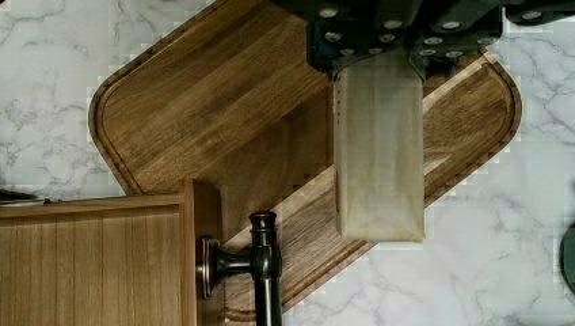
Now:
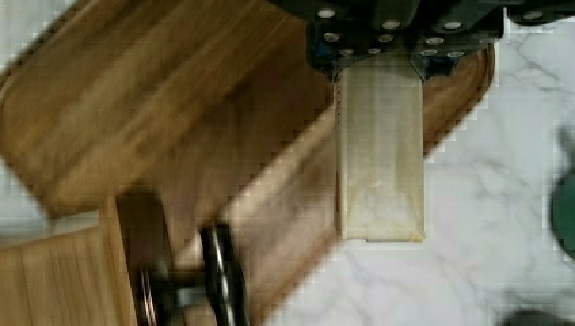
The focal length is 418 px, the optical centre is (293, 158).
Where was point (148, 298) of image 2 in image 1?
[206, 261]
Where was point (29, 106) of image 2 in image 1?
[128, 107]
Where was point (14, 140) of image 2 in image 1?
[112, 132]
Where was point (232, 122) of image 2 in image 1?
[286, 138]
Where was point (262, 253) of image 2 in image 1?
[297, 250]
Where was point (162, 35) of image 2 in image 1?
[239, 63]
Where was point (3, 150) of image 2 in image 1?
[99, 139]
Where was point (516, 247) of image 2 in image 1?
[524, 279]
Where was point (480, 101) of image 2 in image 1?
[502, 145]
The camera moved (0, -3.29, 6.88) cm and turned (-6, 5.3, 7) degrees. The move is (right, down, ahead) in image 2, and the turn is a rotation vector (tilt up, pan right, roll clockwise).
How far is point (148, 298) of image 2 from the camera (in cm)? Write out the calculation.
Match in image 1: (206, 261)
Lens distortion: small
With the camera's turn undone = (206, 261) rotated by (6, -5.3, -7) degrees = (178, 230)
Parallax in y = 230 - 298 = -68 px
Pixels from centre = 230 - 158 = 72 px
Depth = (focal length · move down - pixels from centre · move ahead) / parallax = (418 · (-3.29) - 72 · 6.88) / (-68) = (-1375.22 - 495.36) / (-68) = -1870.58 / (-68) = 27.5 cm
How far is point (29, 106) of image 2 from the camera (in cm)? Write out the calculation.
Match in image 1: (128, 107)
Lens distortion: small
With the camera's turn undone = (128, 107) rotated by (6, -5.3, -7) degrees = (70, 83)
Parallax in x = 70 - 29 = 41 px
Pixels from centre = 70 - 293 = -223 px
Depth = (focal length · move right - pixels from centre · move ahead) / parallax = (418 · 0 - (-223) · 6.88) / 41 = (0 - (-1534.24)) / 41 = 1534.24 / 41 = 37.4 cm
